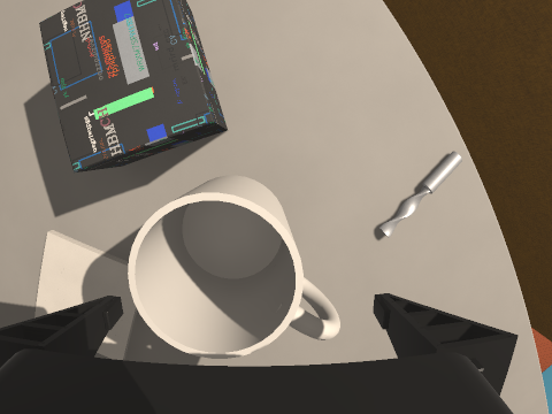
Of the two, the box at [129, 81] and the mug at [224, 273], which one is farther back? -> the mug
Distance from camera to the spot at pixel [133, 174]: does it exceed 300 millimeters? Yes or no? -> no
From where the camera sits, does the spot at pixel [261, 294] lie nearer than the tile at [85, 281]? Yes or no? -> yes
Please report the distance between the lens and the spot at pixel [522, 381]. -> about 271 millimeters
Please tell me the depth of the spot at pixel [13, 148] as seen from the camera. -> about 224 millimeters
